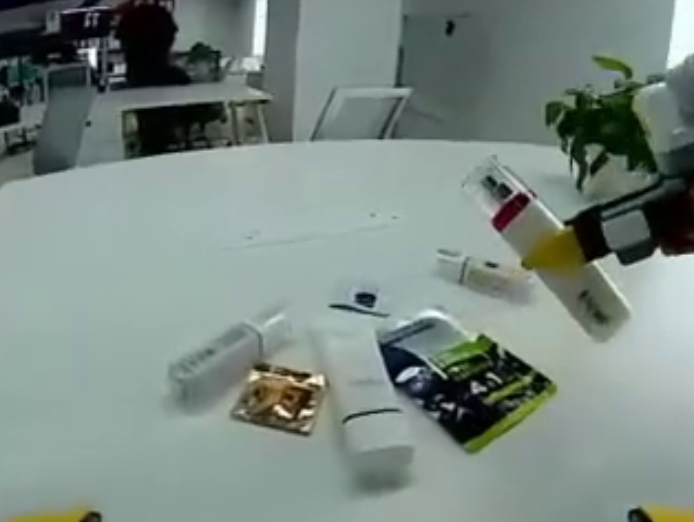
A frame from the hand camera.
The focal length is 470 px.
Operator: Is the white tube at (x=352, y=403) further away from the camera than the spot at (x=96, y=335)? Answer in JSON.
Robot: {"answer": false}
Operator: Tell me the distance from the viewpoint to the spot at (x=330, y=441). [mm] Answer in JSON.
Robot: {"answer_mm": 314}
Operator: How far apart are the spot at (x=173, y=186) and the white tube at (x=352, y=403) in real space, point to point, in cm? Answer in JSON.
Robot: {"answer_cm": 66.6}
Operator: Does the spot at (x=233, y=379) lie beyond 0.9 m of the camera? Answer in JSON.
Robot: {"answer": false}
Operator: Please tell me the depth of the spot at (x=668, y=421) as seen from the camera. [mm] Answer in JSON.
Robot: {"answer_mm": 330}
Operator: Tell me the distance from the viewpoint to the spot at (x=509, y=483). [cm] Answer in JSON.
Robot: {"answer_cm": 28.0}
